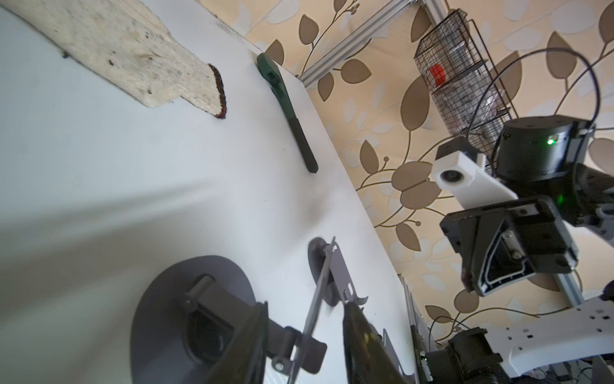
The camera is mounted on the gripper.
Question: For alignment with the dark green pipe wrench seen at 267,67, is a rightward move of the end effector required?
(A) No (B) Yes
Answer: (A)

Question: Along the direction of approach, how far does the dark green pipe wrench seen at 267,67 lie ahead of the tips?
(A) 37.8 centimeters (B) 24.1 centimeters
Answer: (A)

